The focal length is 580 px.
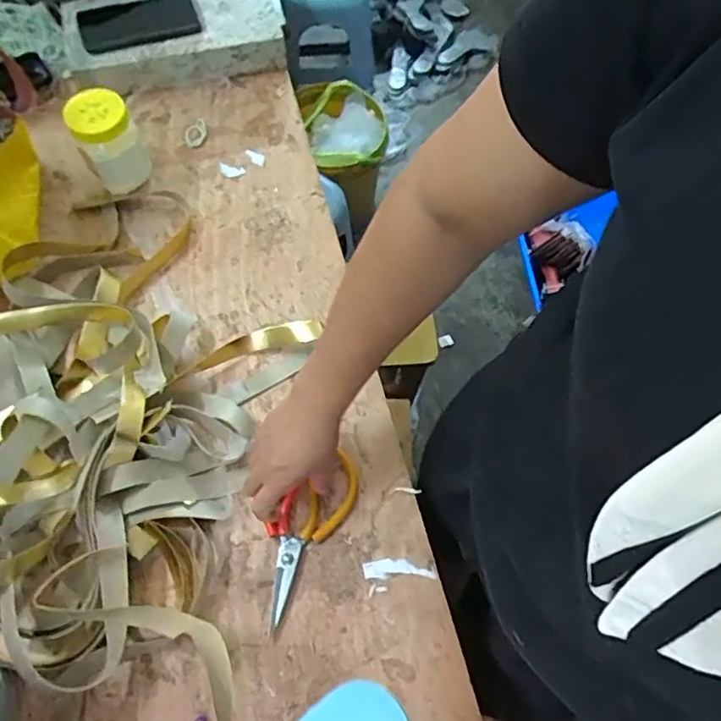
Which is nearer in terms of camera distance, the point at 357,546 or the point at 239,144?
the point at 357,546

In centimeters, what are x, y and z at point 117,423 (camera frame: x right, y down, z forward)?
(-24.7, 6.4, 58.9)

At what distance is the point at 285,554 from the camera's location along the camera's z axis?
1.923 ft

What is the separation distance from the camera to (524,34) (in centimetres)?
28.6

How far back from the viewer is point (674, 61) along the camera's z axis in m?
0.184

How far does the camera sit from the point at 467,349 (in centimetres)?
145.3

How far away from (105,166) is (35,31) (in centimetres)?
33.0

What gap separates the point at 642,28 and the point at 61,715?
65.9 cm

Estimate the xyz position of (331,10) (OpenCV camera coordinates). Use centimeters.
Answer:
(-8.1, -96.6, 160.1)

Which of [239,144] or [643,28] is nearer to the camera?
[643,28]

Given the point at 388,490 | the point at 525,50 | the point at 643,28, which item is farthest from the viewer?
the point at 388,490

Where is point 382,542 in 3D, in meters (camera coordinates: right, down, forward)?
(0.023, 0.190, 0.604)

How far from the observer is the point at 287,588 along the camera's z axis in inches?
22.79

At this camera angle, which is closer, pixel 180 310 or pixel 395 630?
pixel 395 630

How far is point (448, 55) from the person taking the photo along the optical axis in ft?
6.003

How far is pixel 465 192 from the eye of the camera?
0.393 m

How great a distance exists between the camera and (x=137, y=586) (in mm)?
573

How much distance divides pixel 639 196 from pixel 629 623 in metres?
0.150

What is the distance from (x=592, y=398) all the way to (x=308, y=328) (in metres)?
0.456

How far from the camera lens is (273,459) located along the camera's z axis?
55.3 centimetres

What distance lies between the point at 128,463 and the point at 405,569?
0.302 meters

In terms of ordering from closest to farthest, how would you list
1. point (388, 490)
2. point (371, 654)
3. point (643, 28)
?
point (643, 28), point (371, 654), point (388, 490)

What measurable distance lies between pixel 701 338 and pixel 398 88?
6.069ft
